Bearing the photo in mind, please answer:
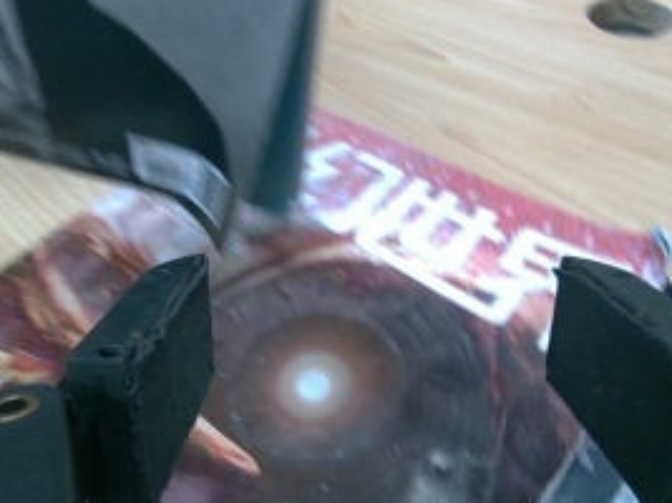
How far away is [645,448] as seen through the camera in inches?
3.02

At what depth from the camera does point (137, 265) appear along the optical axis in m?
0.189

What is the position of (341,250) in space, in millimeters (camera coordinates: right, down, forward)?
(2, 0, 186)

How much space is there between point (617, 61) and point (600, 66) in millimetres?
12

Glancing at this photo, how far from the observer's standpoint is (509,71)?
0.301m

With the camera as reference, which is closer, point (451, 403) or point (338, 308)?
point (451, 403)

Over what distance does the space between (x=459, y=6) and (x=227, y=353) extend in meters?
0.289

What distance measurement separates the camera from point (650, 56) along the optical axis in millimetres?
302

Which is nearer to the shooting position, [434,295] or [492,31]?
[434,295]

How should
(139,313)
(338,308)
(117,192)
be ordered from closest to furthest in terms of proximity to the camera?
(139,313) → (338,308) → (117,192)

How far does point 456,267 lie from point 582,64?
0.626ft

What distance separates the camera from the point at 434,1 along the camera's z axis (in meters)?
0.358

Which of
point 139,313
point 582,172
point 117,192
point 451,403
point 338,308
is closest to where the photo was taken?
point 139,313

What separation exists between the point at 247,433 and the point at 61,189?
18.2cm

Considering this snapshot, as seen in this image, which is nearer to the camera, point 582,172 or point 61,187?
point 582,172

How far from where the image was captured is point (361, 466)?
5.49 inches

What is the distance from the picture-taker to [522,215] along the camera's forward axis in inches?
7.48

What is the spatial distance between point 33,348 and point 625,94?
0.954 ft

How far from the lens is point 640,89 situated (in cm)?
28.3

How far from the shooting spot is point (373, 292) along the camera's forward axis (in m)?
0.173

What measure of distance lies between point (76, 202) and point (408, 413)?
195 mm

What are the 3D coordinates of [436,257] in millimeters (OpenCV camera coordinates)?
(33, 2, 181)

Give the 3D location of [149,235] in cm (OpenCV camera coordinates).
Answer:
(-6.7, -0.6, 19.7)
